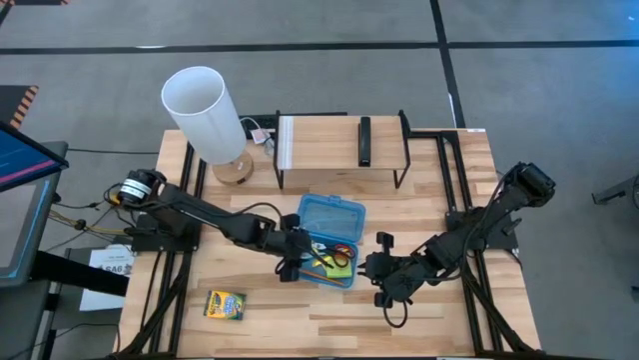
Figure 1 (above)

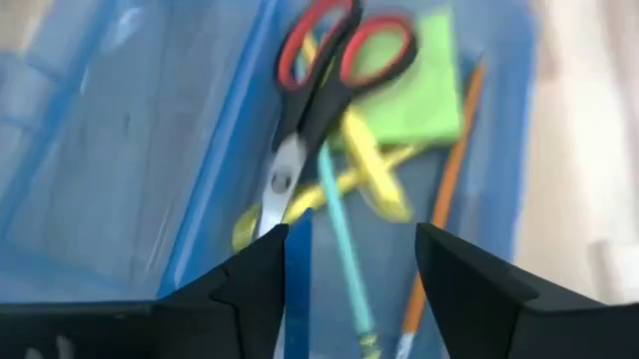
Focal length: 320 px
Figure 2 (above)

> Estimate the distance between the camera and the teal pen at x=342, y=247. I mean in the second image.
Approximately 171 millimeters.
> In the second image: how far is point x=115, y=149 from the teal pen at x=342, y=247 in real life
About 148 millimeters.
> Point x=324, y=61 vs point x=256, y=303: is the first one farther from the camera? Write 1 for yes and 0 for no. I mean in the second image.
1
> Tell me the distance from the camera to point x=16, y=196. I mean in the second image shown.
The depth is 184 millimeters.
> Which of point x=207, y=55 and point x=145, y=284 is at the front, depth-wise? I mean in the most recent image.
It looks like point x=145, y=284 is nearer.
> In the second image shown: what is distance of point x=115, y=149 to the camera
Around 193 millimeters.
